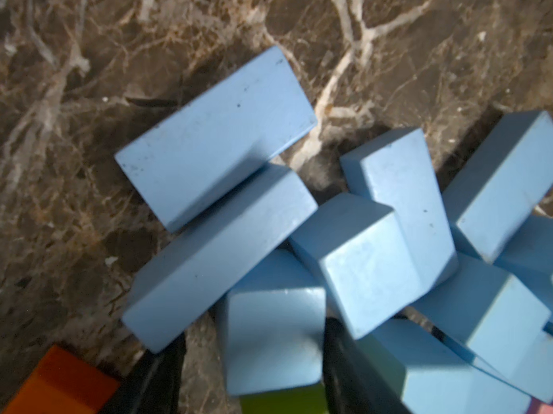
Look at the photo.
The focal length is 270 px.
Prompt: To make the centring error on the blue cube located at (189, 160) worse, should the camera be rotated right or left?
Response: right

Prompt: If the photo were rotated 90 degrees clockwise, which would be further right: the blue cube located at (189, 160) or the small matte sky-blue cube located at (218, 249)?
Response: the blue cube

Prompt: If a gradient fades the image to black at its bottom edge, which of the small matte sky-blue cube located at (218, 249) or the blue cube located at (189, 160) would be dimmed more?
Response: the small matte sky-blue cube

